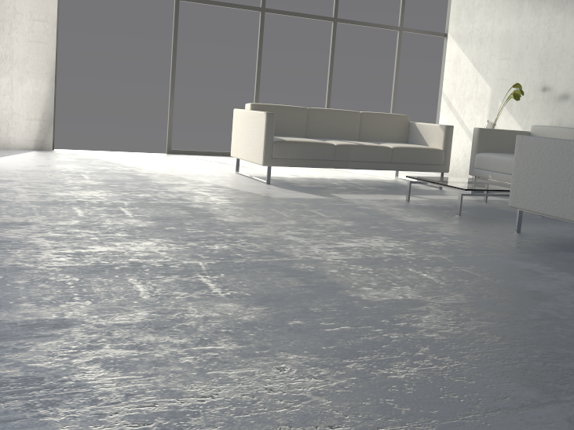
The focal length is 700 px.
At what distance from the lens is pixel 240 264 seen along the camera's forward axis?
9.42 feet

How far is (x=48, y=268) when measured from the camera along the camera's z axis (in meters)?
2.59

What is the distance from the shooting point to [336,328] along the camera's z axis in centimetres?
214

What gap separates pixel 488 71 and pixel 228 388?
6444mm

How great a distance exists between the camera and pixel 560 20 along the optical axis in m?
6.43

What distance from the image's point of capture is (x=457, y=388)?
174 centimetres

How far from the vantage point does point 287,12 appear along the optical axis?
8216 mm

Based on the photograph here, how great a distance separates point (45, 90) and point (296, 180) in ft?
9.45

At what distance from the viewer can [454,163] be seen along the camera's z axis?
7.88 metres

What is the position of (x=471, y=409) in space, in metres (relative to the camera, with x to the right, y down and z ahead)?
(0.43, 0.45, 1.62)

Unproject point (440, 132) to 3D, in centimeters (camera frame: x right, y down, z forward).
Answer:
(143, -77, 644)

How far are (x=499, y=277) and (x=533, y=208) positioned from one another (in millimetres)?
1187

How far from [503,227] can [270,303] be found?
8.26 feet

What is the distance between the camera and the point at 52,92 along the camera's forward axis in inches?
282

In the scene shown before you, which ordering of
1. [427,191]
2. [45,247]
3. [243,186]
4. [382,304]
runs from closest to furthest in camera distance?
[382,304] → [45,247] → [243,186] → [427,191]

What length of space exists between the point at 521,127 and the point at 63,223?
16.3ft

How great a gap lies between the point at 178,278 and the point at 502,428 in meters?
1.39

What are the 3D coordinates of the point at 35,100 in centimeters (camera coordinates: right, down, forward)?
(-257, -117, 712)

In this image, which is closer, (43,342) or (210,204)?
(43,342)

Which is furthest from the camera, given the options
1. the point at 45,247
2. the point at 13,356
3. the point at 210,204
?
the point at 210,204

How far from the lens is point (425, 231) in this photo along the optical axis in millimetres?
4010

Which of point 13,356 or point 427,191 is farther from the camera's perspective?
point 427,191

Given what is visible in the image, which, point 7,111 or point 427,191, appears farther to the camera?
point 7,111
